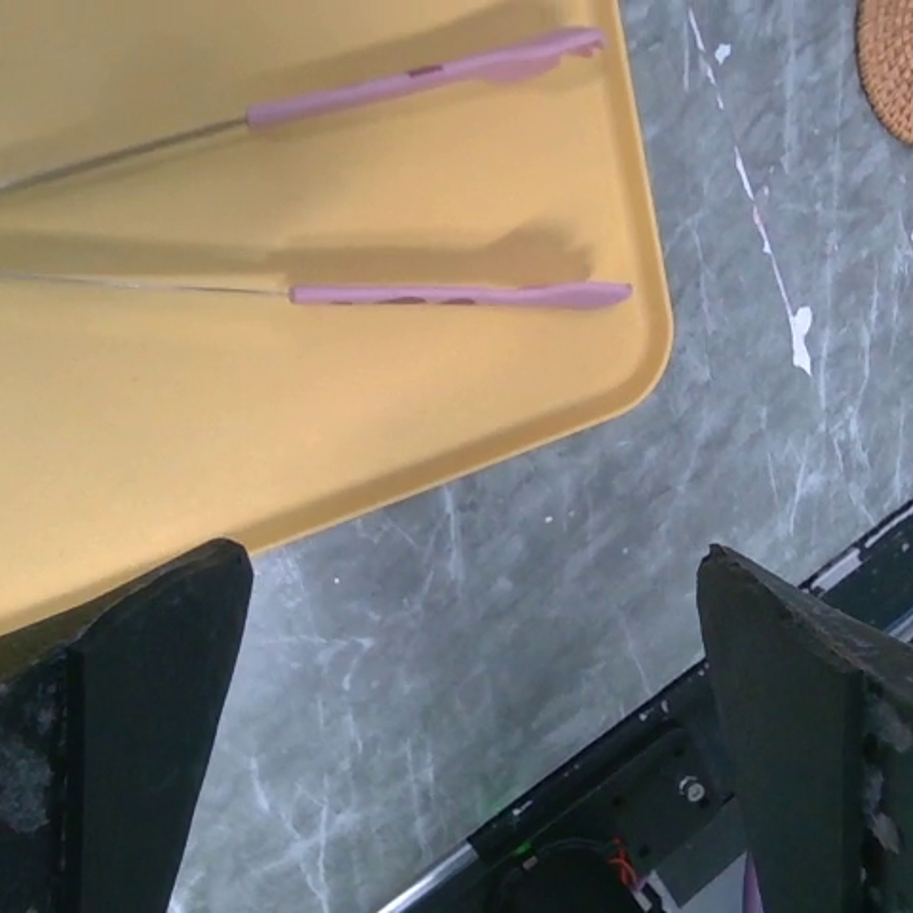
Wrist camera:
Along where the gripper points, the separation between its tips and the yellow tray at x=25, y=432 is 0.097m.
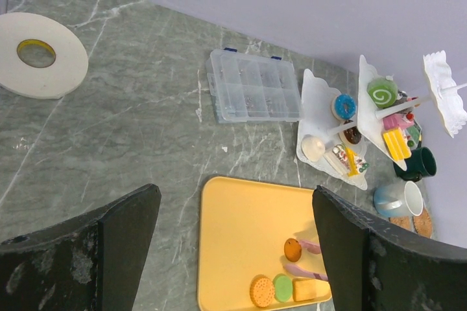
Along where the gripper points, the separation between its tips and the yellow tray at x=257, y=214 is 0.165m.
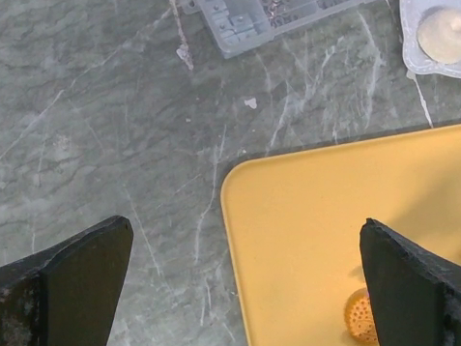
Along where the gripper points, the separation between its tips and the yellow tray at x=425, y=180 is 0.191m.
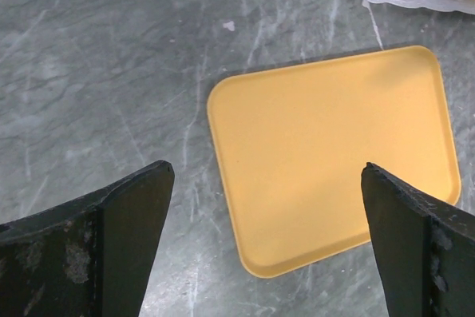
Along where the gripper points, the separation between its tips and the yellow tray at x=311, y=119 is 0.182m.
